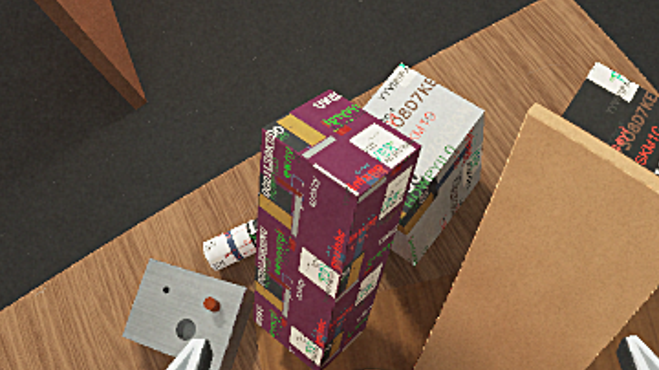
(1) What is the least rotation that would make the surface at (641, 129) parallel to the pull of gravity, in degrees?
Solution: 90
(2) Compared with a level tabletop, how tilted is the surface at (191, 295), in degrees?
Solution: 0
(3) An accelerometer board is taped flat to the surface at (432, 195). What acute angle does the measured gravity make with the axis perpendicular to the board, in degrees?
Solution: 89
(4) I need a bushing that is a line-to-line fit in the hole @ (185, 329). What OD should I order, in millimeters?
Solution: 13
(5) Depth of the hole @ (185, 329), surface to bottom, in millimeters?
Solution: 9
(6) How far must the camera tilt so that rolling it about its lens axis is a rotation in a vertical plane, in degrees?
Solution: 64
